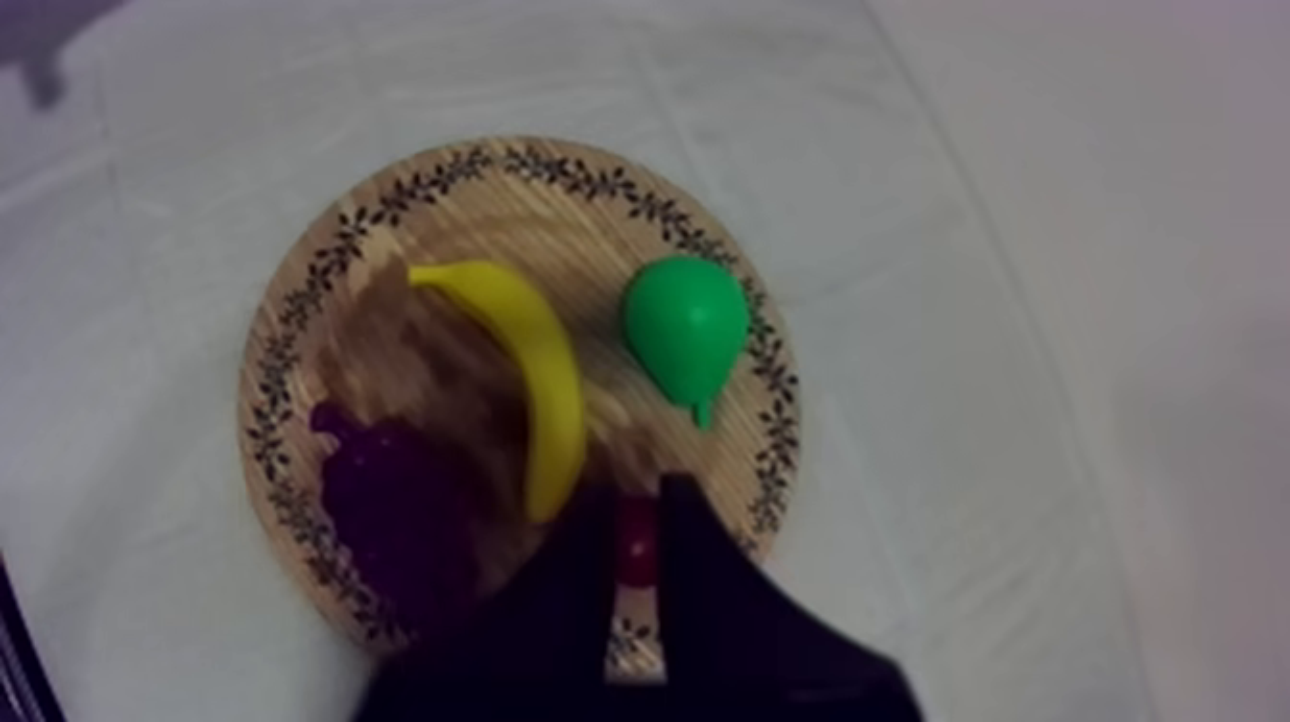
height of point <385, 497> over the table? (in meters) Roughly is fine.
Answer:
~0.04 metres.
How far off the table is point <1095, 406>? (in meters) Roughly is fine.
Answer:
~0.02 metres.
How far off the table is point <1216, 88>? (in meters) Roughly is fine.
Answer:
~0.19 metres.
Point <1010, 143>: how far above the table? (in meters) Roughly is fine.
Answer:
~0.04 metres.
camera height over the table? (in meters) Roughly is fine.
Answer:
~0.39 metres.
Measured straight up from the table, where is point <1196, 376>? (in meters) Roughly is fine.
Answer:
~0.10 metres.
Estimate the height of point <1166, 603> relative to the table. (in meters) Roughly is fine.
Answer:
~0.03 metres.
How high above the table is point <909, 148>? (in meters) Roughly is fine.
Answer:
~0.00 metres.
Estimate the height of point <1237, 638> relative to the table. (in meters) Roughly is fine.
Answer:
~0.09 metres.
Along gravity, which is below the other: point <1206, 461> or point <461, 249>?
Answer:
Point <461, 249>.
